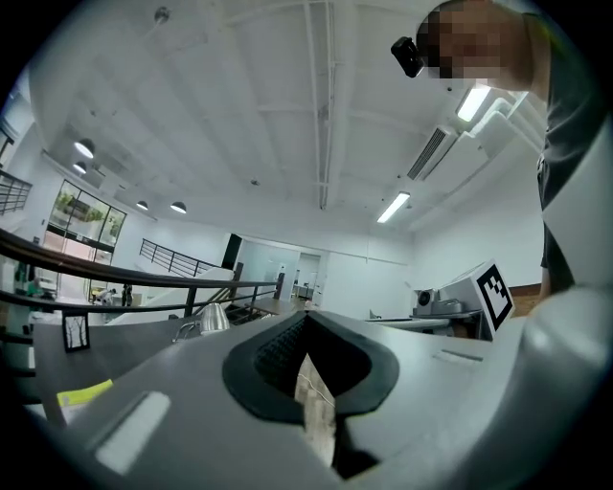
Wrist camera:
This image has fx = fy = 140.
1. Give the depth of point (370, 144) relative to the camera. Give it in m. Format: JSON
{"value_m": 2.03}
2. Give the depth of point (190, 301) relative to the camera. Give it in m. Format: JSON
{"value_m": 0.93}
3. Give the depth of point (318, 171) relative to the camera. Give it in m. Format: JSON
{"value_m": 2.82}
4. Give the depth of point (300, 243) relative to the camera. Give it in m. Format: JSON
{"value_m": 4.16}
5. Give the depth of point (252, 216) relative to the camera. Give it in m. Format: JSON
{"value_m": 4.46}
6. Give the depth of point (412, 209) relative to the camera. Give it in m. Format: JSON
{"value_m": 3.05}
